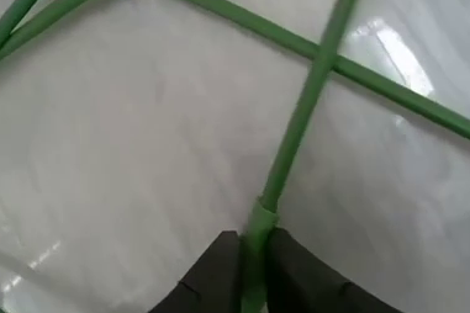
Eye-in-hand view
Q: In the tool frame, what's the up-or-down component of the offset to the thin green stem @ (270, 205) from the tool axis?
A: About 0.011 m up.
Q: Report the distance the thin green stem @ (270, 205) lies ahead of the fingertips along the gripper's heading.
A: Close to 0.005 m.
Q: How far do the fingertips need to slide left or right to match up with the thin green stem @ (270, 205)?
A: It's 0.005 m right.
